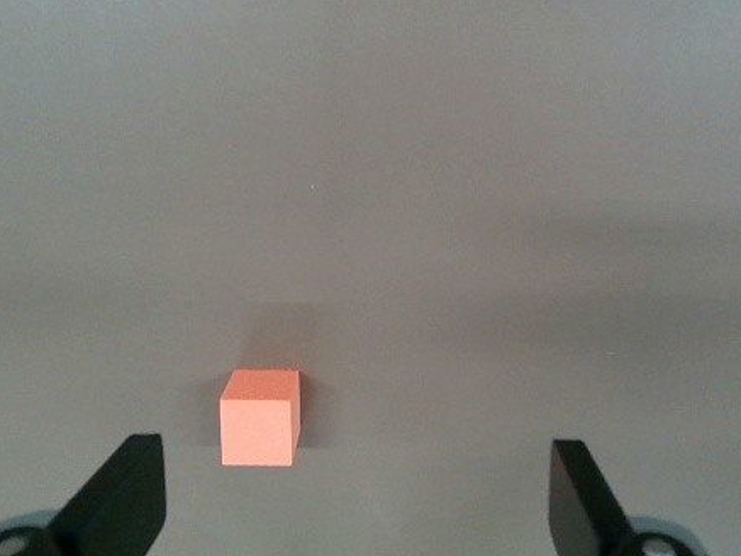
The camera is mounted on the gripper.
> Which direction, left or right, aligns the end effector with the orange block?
left
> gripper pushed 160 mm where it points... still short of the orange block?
yep
